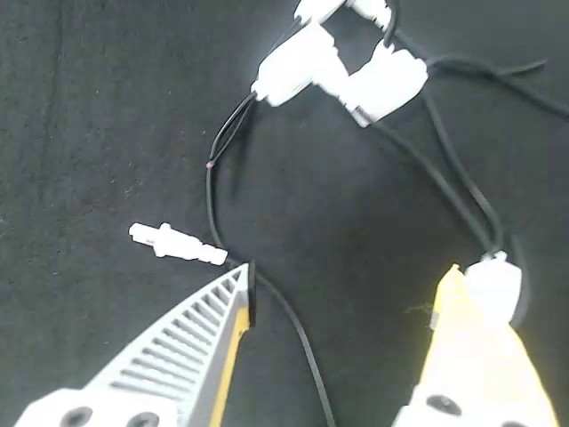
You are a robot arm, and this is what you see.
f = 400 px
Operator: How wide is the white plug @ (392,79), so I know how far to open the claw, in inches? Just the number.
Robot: 1.5
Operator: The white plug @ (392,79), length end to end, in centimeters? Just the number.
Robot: 5.4
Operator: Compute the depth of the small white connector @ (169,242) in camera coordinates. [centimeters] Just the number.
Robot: 22.3
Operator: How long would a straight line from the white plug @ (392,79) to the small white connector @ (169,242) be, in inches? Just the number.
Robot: 6.7
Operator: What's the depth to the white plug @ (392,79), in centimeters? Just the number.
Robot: 25.9
